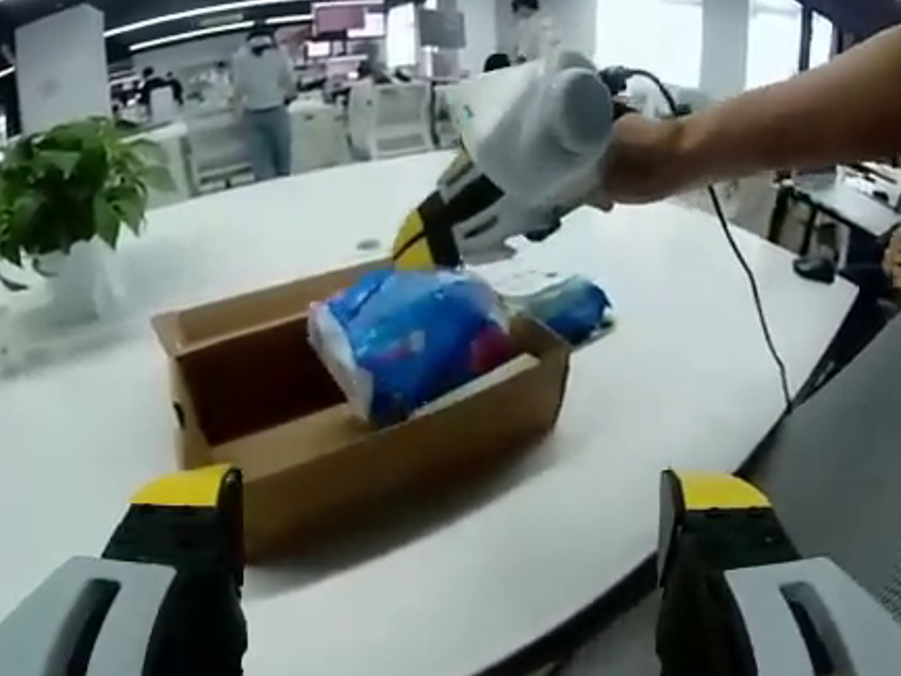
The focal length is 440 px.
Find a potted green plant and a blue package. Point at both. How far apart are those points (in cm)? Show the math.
Potted green plant: pixel (73, 204), depth ≈ 43.0 cm
Blue package: pixel (400, 340), depth ≈ 29.2 cm
Difference across the image ≈ 49.1 cm
Depth difference = 43.0 - 29.2 = 13.8 cm
Distance = sqrt(difference across the image^2 + depth difference^2) = sqrt(49.1^2 + 13.8^2) = 51.0 cm
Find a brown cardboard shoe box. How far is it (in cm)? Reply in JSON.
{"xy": [256, 402], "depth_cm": 36.7}
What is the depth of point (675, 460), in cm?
32.6
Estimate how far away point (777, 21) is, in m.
3.251
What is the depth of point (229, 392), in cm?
35.1
